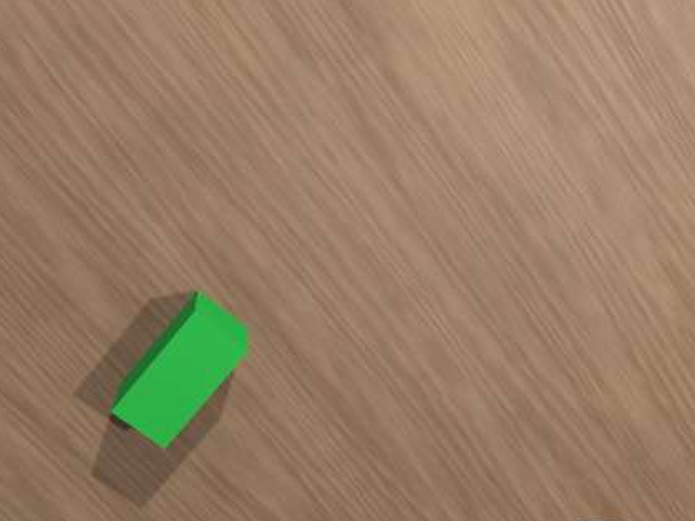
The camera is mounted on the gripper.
Estimate how far from the lens the surface at (456, 350) is.
41.0cm
What's the camera depth reading for the block at pixel (181, 370)?
36.2cm
Compute the depth of the surface at (95, 374) in camera coordinates.
38.9cm
